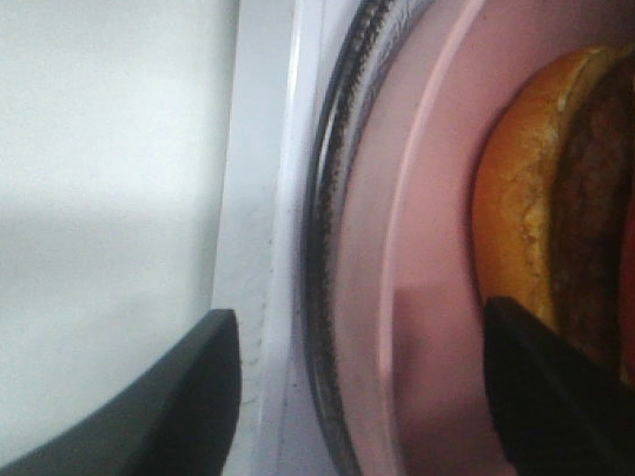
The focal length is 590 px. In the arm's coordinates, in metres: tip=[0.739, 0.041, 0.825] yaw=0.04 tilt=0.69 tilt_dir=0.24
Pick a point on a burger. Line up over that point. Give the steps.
Burger: at (590, 225)
Spot straight below the gripper: (356, 343)
Gap right in the image ≈ 0.058 m
Gap up in the image ≈ 0.018 m
Image right, in the arm's axes = (cos(yaw), sin(yaw)) = (cos(0.04), sin(0.04)) = (0.999, 0.040)
Image up, in the arm's axes = (-sin(yaw), cos(yaw)) = (-0.040, 0.999)
Move = gap right · image right + gap up · image up = 0.058 · (0.999, 0.040) + 0.018 · (-0.040, 0.999) = (0.057, 0.020) m
Target = tip + move = (0.739, 0.041) + (0.057, 0.020) = (0.796, 0.061) m
Distance to move = √(0.057² + 0.020²) = 0.060 m
Lined up before the move (within 0.02 m)? 0.060 ≥ 0.02, so no
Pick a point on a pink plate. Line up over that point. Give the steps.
Pink plate: at (437, 284)
Spot straight below the gripper: (356, 343)
Gap right in the image ≈ 0.048 m
Gap up in the image ≈ -0.007 m, after correcting for the viewing angle (in raw pixels, the point is above the landing spot)
Image right, in the arm's axes = (cos(yaw), sin(yaw)) = (cos(0.04), sin(0.04)) = (0.999, 0.040)
Image up, in the arm's axes = (-sin(yaw), cos(yaw)) = (-0.040, 0.999)
Move = gap right · image right + gap up · image up = 0.048 · (0.999, 0.040) + (-0.007) · (-0.040, 0.999) = (0.048, -0.005) m
Target = tip + move = (0.739, 0.041) + (0.048, -0.005) = (0.787, 0.036) m
Distance to move = √(0.048² + (-0.005)²) = 0.048 m
Lined up before the move (within 0.02 m)? 0.048 ≥ 0.02, so no
